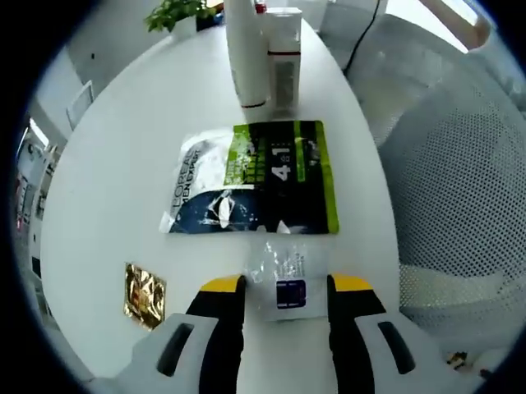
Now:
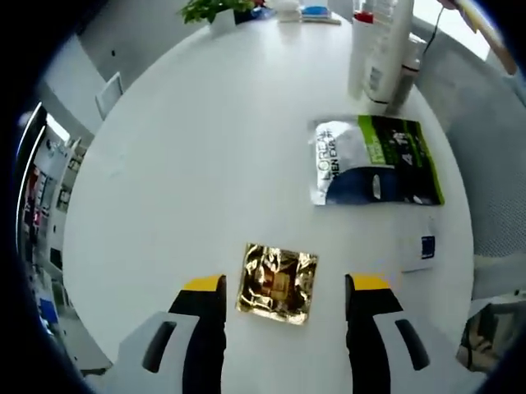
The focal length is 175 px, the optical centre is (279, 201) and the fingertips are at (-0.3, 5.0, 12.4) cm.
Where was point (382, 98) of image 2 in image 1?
[250, 100]
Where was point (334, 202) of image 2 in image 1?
[179, 230]
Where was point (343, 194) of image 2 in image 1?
[189, 223]
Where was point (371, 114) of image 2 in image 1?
[250, 122]
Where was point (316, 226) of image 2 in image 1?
[167, 253]
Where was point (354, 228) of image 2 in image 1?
[199, 259]
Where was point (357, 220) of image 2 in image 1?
[203, 250]
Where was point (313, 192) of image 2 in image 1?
[164, 220]
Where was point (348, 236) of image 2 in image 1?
[189, 266]
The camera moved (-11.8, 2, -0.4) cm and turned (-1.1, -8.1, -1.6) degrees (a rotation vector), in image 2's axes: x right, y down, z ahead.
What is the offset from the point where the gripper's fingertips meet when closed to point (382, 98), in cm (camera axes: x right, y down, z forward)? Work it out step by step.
Match in image 1: (250, 100)
Lens distortion: too large to triangulate
Depth by eye ~ 14.2 cm
Right of the camera ~ 11.4 cm
Down from the camera ~ -11.5 cm
Offset = (right, down, depth) - fingertips = (11.4, -11.5, 14.2) - (-0.3, 5.0, 12.4) = (11.7, -16.5, 1.8) cm
If I closed now, would that point be between the fingertips? no
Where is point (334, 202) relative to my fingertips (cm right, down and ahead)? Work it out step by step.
Match in image 1: (179, 230)
Lens distortion: too large to triangulate
Depth by eye ~ 15.0 cm
Right of the camera ~ 5.0 cm
Down from the camera ~ 0.0 cm
Offset = (right, down, depth) - fingertips = (5.0, 0.0, 15.0) - (-0.3, 5.0, 12.4) = (5.3, -5.0, 2.6) cm
If I closed now, would that point be between the fingertips? no
